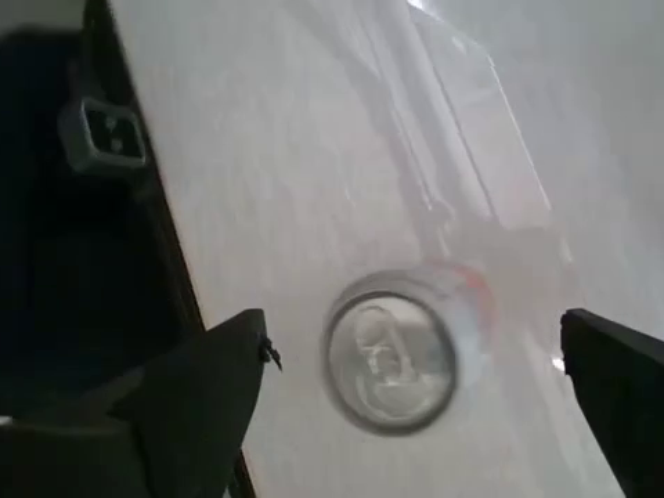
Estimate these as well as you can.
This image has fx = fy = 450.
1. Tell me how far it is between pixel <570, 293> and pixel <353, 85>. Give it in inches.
Straight line: 7.7 inches.
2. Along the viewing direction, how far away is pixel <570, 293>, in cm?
The depth is 25.6 centimeters.
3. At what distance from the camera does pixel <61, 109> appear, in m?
Its depth is about 0.410 meters.
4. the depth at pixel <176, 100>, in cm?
The camera is 36.7 centimeters from pixel <176, 100>.
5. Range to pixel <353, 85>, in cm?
Its depth is about 30.8 centimeters.
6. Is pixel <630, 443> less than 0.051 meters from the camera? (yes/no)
no
